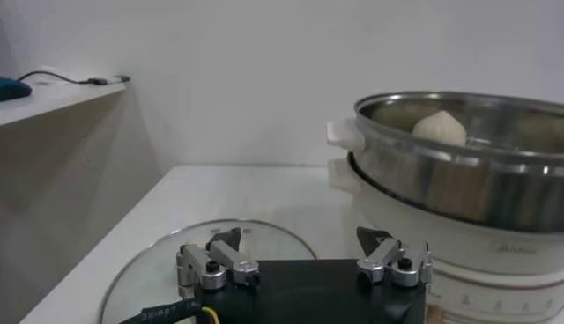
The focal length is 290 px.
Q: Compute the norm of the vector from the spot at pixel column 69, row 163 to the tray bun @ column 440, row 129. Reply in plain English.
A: Roughly 88.0 centimeters.
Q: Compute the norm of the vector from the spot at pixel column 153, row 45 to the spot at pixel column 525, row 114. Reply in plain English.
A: Roughly 70.9 centimeters.
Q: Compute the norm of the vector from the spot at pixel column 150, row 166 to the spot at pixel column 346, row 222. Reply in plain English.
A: Roughly 53.7 centimeters.
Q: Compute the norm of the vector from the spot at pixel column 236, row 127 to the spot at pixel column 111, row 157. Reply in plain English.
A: Roughly 35.0 centimeters.
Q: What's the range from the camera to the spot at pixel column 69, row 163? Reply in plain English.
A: The depth is 77.0 centimeters.
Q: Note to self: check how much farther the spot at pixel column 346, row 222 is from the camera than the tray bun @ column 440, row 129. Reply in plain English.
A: Around 9.2 centimeters, I think.
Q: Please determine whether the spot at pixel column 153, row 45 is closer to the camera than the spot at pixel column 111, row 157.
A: yes
